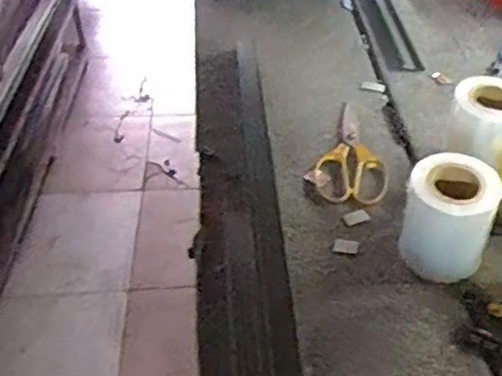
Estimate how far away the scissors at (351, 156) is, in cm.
77.6
